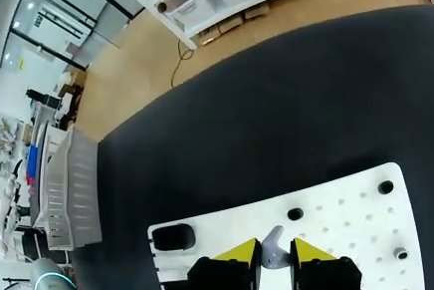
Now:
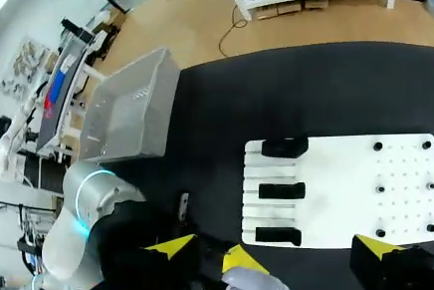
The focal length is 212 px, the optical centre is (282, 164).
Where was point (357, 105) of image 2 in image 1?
[260, 146]
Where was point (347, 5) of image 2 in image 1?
[289, 2]
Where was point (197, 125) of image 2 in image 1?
[114, 207]
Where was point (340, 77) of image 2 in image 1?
[233, 108]
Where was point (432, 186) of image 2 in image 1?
[404, 254]
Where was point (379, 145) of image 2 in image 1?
[297, 211]
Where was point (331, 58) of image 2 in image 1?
[221, 83]
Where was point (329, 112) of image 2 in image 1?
[223, 168]
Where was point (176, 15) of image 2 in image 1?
[129, 61]
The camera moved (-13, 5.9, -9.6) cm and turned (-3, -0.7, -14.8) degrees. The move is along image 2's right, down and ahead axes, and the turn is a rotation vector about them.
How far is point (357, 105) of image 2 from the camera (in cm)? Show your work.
Same point in image 1: (260, 146)
Lens distortion: too large to triangulate
Depth: about 30.4 cm
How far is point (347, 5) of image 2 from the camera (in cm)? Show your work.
Same point in image 1: (289, 2)
Lens distortion: too large to triangulate
Depth: about 121.6 cm
